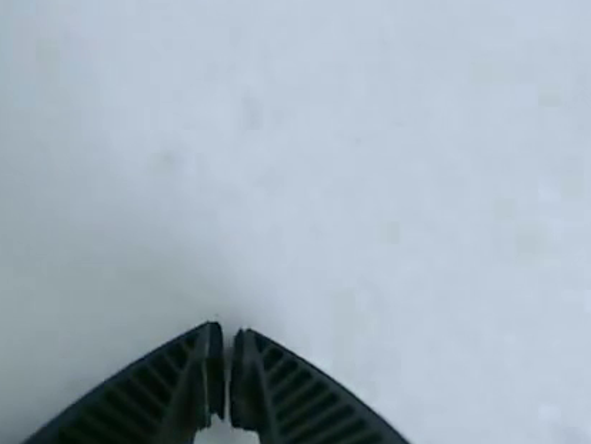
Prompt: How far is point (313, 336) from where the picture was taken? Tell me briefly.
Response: 14.7 centimeters.

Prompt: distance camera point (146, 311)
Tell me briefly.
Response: 14.3 centimeters or so.

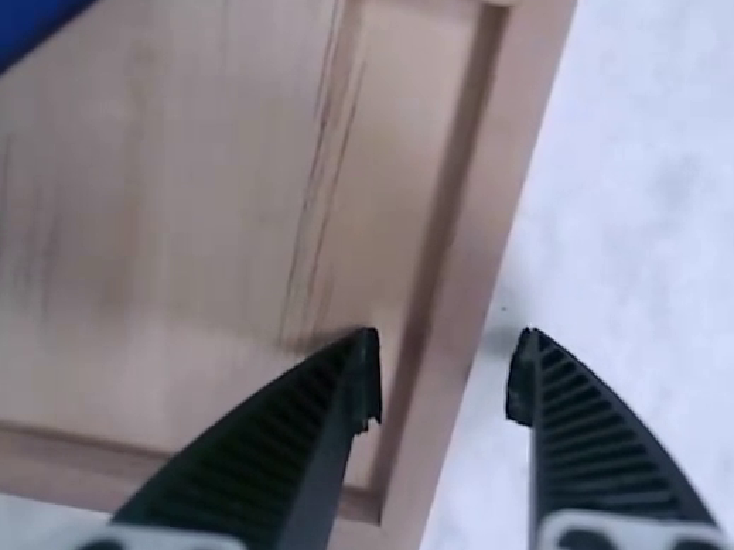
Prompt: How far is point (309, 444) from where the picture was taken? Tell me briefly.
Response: 9.8 centimeters.

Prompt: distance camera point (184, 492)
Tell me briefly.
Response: 8.8 centimeters or so.

